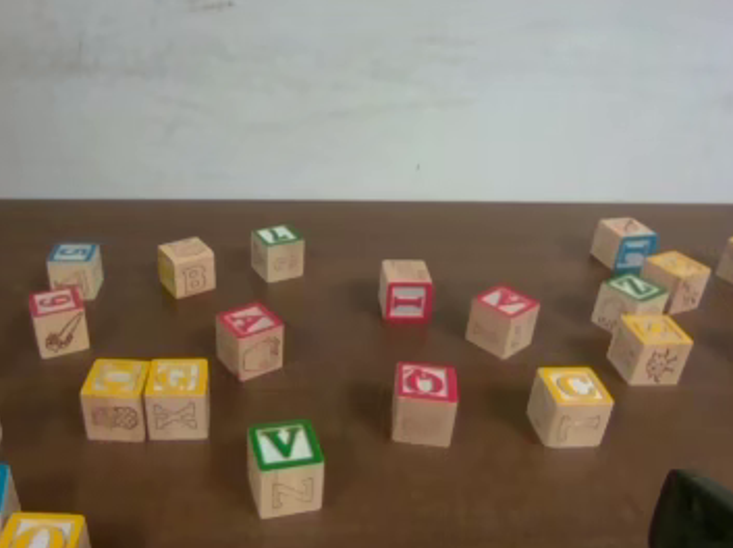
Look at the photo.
In the left-right direction, the yellow block at <569, 405> is displaced from the claw by 14.6cm right.
The fingertips would draw level with the yellow block at <569, 405> after a forward move of 20.8cm.
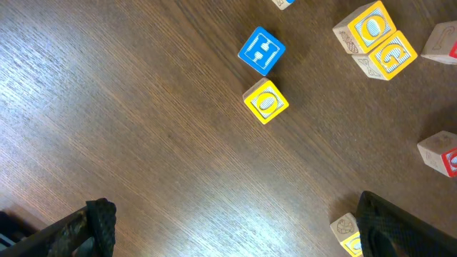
In the left-right direction, the yellow block at <265, 101> is displaced from the claw by 3.4cm right.
The fingertips would draw level with the yellow block at <265, 101> after a forward move of 12.9cm.
